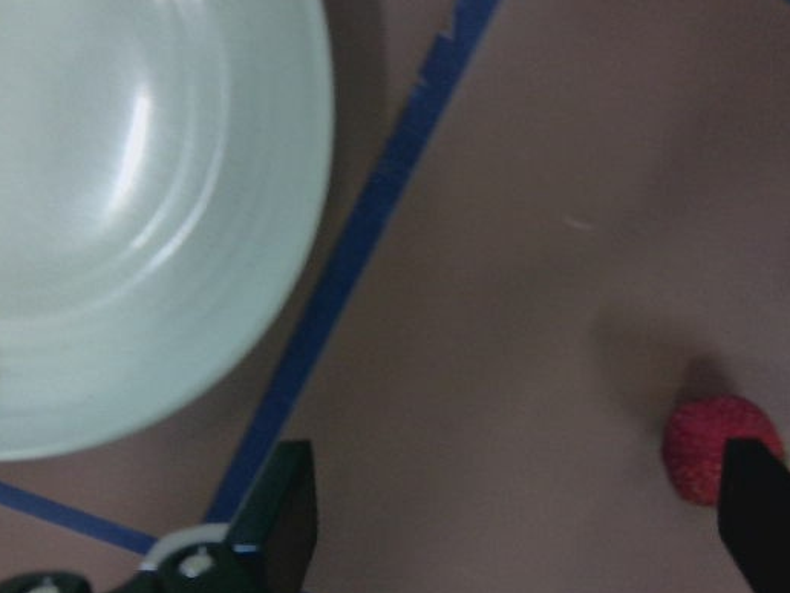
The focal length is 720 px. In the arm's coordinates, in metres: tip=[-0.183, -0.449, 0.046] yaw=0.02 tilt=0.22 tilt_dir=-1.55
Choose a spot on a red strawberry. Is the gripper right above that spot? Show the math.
Red strawberry: pixel (698, 432)
Spot straight below the gripper: (507, 356)
Gap right in the picture ≈ 0.049 m
Gap up in the picture ≈ -0.010 m
Picture right, in the arm's axes = (cos(yaw), sin(yaw)) = (cos(0.02), sin(0.02)) = (1.000, 0.020)
Picture up, in the arm's axes = (-sin(yaw), cos(yaw)) = (-0.020, 1.000)
Move = gap right * picture right + gap up * picture up = 0.049 * (1.000, 0.020) + (-0.010) * (-0.020, 1.000) = (0.049, -0.009) m
New position = tip + move = (-0.183, -0.449) + (0.049, -0.009) = (-0.134, -0.458) m
Length of the move = sqrt(0.049^2 + (-0.009)^2) = 0.050 m
Lined up (within 0.02 m)? 0.050 >= 0.02, so no
